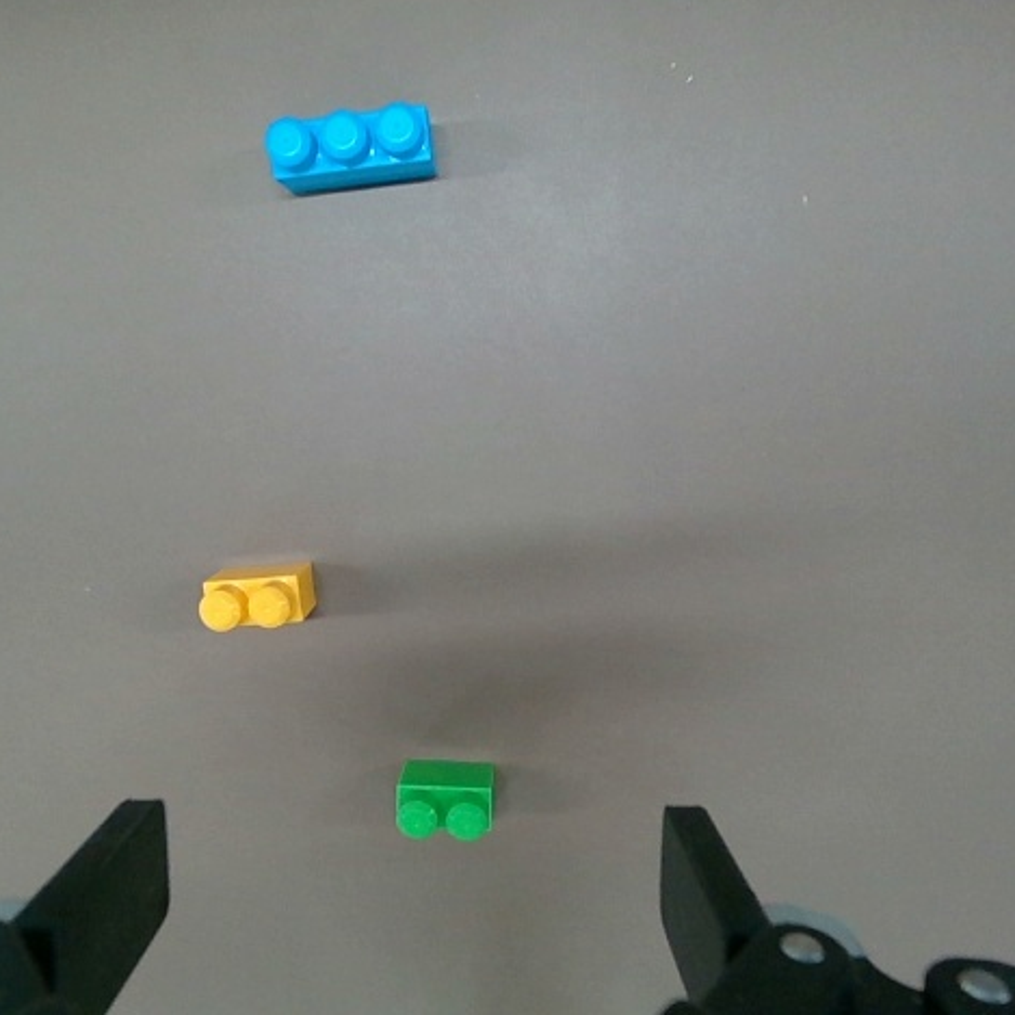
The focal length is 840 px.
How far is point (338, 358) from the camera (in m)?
0.55
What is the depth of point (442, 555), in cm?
56.3
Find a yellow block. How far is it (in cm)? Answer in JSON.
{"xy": [271, 598], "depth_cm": 52.1}
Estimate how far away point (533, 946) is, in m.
0.61
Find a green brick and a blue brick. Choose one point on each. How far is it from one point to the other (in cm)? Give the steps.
Green brick: pixel (449, 797), depth ≈ 54.7 cm
Blue brick: pixel (343, 150), depth ≈ 47.7 cm
Gap across the image ≈ 39.8 cm
Depth gap = 54.7 − 47.7 = 7.0 cm
Distance = √(gap across the image² + depth gap²) = √(39.8² + 7.0²) = 40.4 cm
